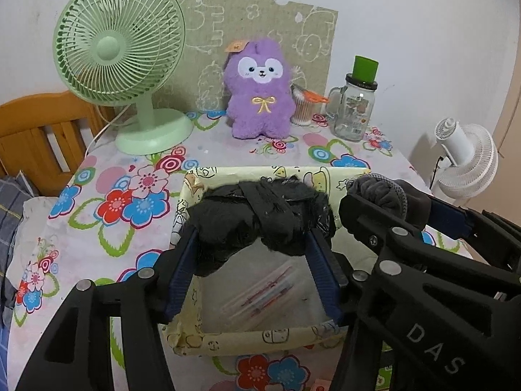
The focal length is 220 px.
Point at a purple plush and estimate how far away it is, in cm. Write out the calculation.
Pixel: (258, 75)
Opposite edges: (230, 92), (290, 87)
Size in pixels = √((290 − 230)² + (92 − 87)²) = 60 px
Real size ≈ 12.1 cm
Distance = focal length × real size ÷ size in pixels = 220 × 12.1 ÷ 60 = 44.4 cm
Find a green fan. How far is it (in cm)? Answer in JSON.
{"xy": [119, 36], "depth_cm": 21.6}
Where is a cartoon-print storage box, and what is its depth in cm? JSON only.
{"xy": [183, 334], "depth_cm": 9.8}
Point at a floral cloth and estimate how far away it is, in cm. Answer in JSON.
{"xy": [109, 226], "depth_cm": 25.8}
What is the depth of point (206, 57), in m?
0.459
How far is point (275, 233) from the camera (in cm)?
9.8
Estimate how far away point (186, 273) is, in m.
0.081
